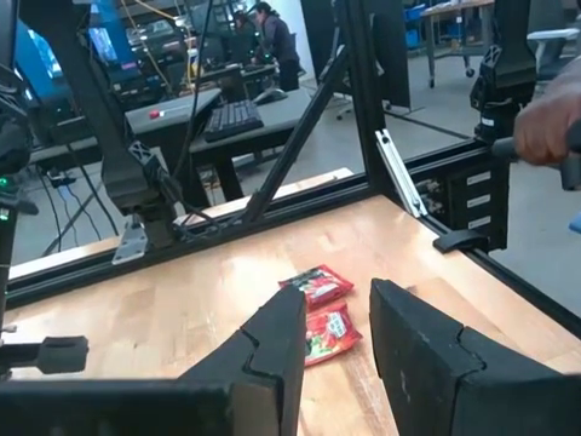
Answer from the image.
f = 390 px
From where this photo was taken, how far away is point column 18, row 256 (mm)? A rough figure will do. 3086
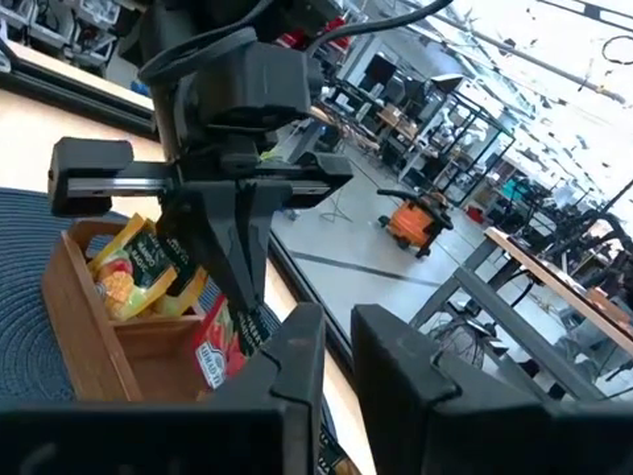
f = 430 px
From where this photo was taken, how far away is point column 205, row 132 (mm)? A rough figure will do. 230
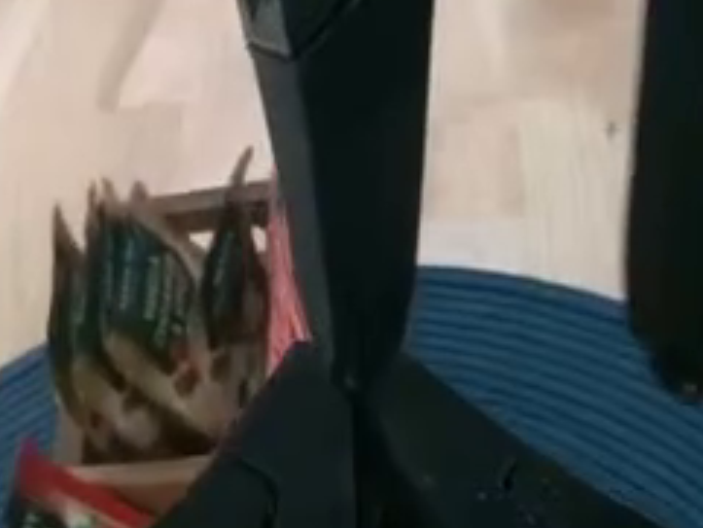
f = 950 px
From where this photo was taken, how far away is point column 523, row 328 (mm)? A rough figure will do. 314
